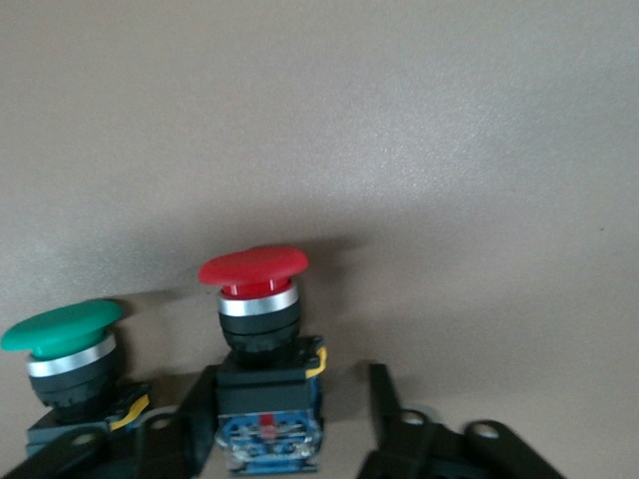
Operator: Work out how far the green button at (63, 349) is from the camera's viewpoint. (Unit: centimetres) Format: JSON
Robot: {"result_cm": 14.1}
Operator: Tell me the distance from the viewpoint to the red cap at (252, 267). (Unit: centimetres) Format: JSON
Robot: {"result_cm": 13.4}
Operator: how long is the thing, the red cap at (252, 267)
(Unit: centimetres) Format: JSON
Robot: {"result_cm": 3.7}
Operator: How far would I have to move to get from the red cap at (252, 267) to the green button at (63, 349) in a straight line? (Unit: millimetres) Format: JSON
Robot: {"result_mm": 78}
